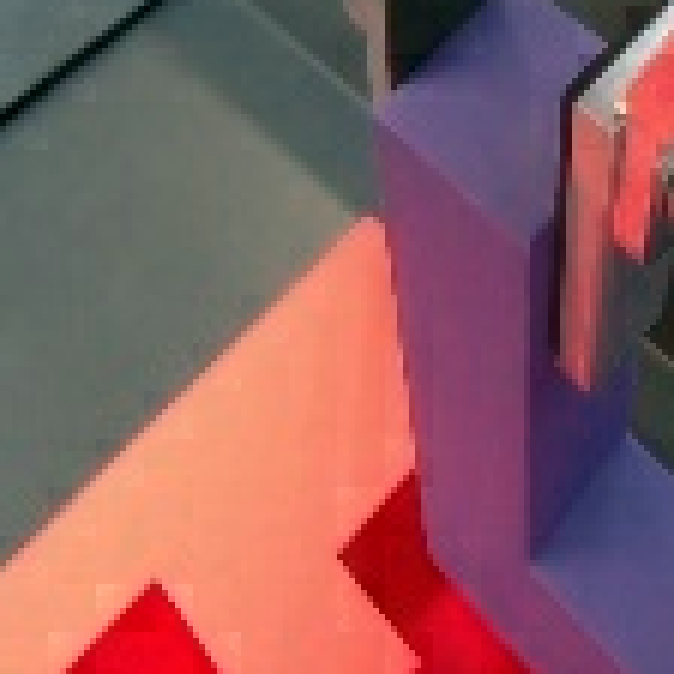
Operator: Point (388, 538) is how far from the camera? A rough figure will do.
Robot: 24 cm
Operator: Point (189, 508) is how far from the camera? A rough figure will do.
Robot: 25 cm
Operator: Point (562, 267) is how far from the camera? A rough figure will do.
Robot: 13 cm
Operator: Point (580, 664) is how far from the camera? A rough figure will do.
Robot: 18 cm
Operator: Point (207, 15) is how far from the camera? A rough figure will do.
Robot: 45 cm
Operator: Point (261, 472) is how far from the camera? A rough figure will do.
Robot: 25 cm
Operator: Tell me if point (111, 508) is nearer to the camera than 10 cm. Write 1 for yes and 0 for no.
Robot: 0
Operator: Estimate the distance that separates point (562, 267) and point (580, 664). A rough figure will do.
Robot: 8 cm
